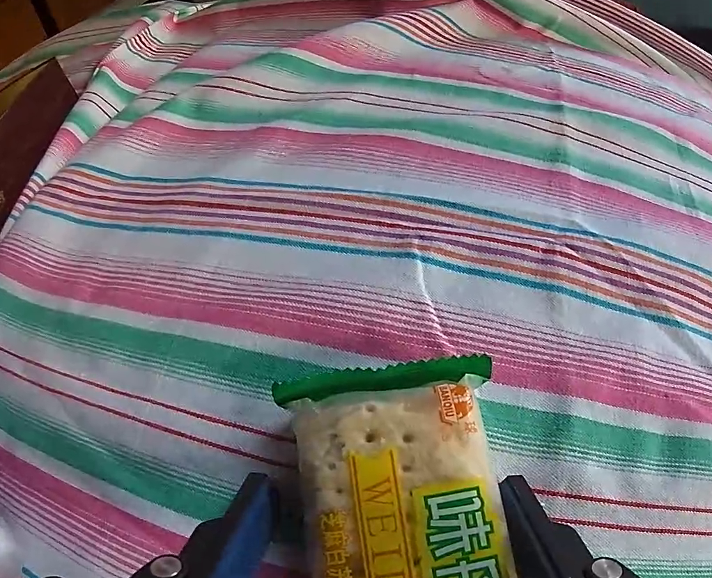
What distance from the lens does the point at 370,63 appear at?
0.779ft

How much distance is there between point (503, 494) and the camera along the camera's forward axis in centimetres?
9.1

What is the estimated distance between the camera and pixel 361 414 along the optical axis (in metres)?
0.10

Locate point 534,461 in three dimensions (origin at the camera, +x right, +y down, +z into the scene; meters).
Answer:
(0.052, 0.049, 0.109)

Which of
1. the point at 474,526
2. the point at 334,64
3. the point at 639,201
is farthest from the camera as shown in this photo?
the point at 334,64

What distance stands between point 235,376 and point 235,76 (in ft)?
0.59

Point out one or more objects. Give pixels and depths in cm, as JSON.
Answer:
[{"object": "striped cloth", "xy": [455, 217], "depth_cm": 16.3}, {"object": "cracker packet", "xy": [410, 552], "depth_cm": 8.1}]

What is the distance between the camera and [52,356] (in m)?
0.14

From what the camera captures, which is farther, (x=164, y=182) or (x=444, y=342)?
(x=164, y=182)

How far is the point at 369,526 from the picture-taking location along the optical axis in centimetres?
8.6

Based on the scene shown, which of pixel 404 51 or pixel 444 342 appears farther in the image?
pixel 404 51

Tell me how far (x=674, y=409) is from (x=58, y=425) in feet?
0.73

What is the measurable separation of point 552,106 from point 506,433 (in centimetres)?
18.5

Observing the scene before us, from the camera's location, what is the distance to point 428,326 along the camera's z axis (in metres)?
0.14

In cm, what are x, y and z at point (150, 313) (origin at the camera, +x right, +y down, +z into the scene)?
(-7.7, 0.7, 14.8)

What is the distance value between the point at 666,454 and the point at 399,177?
0.482 ft

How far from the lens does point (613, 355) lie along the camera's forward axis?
0.414 ft

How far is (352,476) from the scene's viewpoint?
0.09 meters
